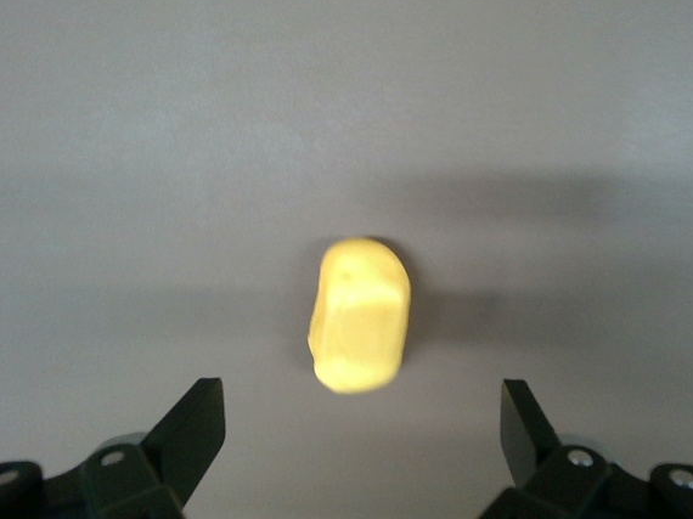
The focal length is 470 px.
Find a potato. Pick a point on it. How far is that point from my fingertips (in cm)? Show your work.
Where the fingertips would meet: pixel (363, 410), depth: about 16.4 cm
Potato: pixel (359, 331), depth: about 25.8 cm
Ahead = object depth - fingertip depth = 25.8 - 16.4 = 9.4 cm
Right of the fingertips: about -0.8 cm
Down from the fingertips: about -0.8 cm
Straight-line distance = sqrt(ahead^2 + right^2 + down^2) = sqrt(9.4^2 + (-0.8)^2 + (-0.8)^2) = 9.5 cm
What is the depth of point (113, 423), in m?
0.32
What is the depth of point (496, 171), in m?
0.29
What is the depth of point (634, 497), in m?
0.10
